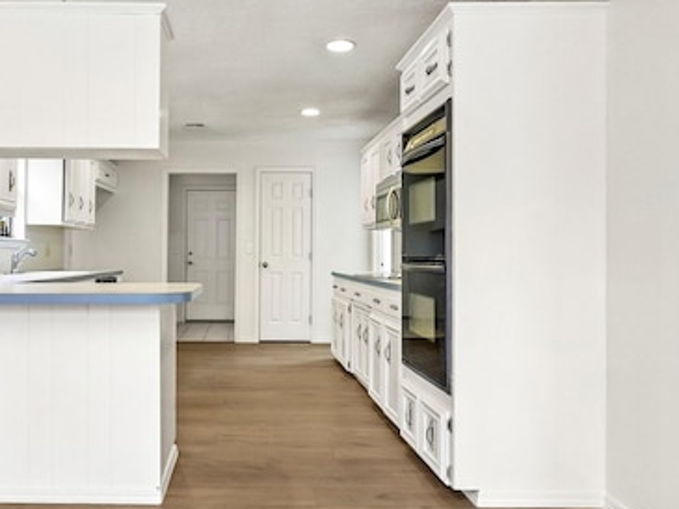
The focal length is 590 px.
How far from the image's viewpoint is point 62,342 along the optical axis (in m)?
2.26

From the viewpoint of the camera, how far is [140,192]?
21.5ft

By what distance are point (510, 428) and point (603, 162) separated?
3.78 feet

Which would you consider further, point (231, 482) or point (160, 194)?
point (160, 194)

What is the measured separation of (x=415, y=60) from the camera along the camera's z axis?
9.90ft

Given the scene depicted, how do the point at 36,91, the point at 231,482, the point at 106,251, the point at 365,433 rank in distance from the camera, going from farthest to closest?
the point at 106,251 > the point at 365,433 > the point at 231,482 > the point at 36,91

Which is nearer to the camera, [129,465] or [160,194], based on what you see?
[129,465]

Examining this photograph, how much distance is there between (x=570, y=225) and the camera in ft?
8.58

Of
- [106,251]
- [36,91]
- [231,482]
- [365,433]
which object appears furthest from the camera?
[106,251]

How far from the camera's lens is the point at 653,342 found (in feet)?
7.63

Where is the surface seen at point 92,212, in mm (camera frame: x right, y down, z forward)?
(-2442, -415, 5474)

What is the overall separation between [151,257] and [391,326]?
3.82 m

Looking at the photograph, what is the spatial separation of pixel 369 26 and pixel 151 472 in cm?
269

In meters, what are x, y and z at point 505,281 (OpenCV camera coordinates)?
(0.66, 0.11, 2.58)

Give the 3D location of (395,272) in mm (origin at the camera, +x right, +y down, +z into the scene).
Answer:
(507, 175, 5925)

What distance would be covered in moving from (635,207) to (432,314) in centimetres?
89

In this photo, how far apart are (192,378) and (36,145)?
3.01m

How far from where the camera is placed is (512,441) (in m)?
2.57

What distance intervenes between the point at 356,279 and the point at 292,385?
39.0 inches

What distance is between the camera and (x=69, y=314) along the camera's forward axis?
7.44 ft

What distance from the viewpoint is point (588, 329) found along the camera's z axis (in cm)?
262

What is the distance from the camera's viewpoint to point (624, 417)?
2.50 metres

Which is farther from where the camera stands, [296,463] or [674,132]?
[296,463]
